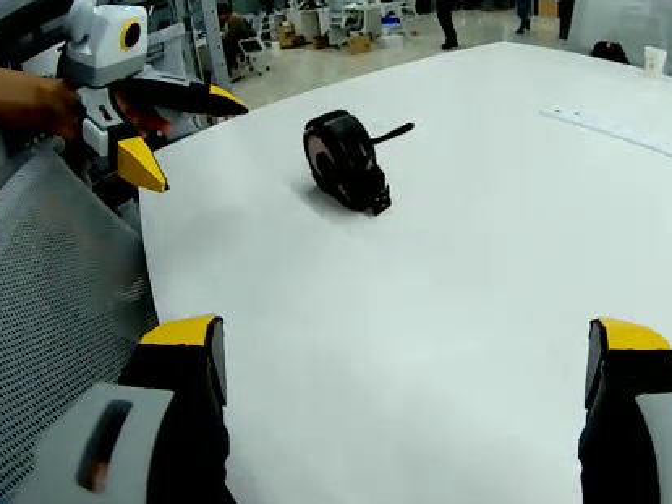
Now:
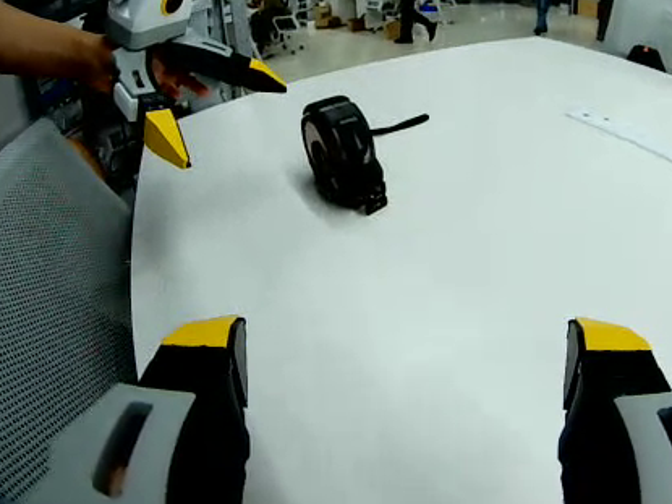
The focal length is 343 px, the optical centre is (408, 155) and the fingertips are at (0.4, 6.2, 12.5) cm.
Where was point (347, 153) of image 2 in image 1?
[353, 160]
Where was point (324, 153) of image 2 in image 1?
[331, 162]
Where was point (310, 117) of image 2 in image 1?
[314, 131]
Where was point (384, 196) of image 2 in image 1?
[388, 198]
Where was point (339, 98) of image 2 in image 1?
[338, 112]
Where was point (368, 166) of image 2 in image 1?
[370, 172]
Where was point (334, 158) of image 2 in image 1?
[341, 166]
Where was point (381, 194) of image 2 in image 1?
[386, 196]
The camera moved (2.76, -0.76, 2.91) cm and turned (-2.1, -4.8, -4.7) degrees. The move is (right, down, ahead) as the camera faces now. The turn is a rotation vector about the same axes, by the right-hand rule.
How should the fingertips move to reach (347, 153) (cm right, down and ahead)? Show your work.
Same point in image 1: (353, 160)
Lens distortion: small
With the camera's turn undone = (353, 160) rotated by (2.1, 4.8, 4.7) degrees = (382, 144)
Shift in x = 382 - 347 = 35 px
Pixels from centre = 382 - 408 = -26 px
Depth = (focal length * move right - pixels from centre * move ahead) / shift = (343 * 2.76 - (-26) * 2.91) / 35 = (946.68 - (-75.66)) / 35 = 1022.34 / 35 = 29.2 cm
Right of the camera = (x - centre x) * depth / focal length = (347 - 408) * 29.2 / 343 = -5.2 cm
Down from the camera = (y - centre y) * depth / focal length = (153 - 155) * 29.2 / 343 = -0.2 cm
From the fingertips = (right, down, depth) - fingertips = (-5.2, -0.2, 29.2) - (0.4, 6.2, 12.5) = (-5.6, -6.4, 16.7) cm
Would closing now pinch that exact spot? no
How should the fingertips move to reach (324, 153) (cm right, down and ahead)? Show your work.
Same point in image 1: (331, 162)
Lens distortion: small
With the camera's turn undone = (331, 162) rotated by (2.1, 4.8, 4.7) degrees = (361, 144)
Shift in x = 361 - 324 = 37 px
Pixels from centre = 361 - 408 = -47 px
Depth = (focal length * move right - pixels from centre * move ahead) / shift = (343 * 2.76 - (-47) * 2.91) / 37 = (946.68 - (-136.77)) / 37 = 1083.45 / 37 = 29.3 cm
Right of the camera: about -7.3 cm
Down from the camera: about -0.2 cm
From the fingertips = (right, down, depth) - fingertips = (-7.3, -0.2, 29.3) - (0.4, 6.2, 12.5) = (-7.7, -6.4, 16.8) cm
Would closing now pinch that exact spot? no
